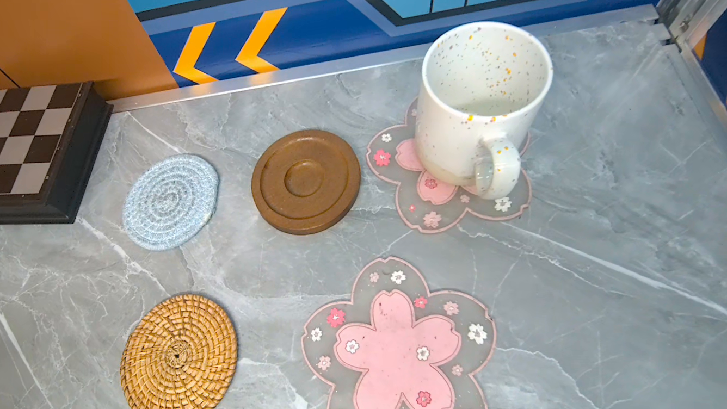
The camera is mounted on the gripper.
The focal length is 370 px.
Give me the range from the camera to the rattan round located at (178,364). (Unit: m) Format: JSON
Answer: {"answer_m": 0.320}
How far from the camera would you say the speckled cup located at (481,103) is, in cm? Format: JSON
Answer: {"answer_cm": 34.3}
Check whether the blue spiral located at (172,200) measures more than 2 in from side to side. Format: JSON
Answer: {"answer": true}
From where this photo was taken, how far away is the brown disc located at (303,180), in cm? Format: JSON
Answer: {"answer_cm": 36.8}
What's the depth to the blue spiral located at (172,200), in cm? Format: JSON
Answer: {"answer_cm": 38.5}
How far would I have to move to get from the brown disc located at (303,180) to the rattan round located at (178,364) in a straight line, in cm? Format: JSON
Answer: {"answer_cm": 19.7}
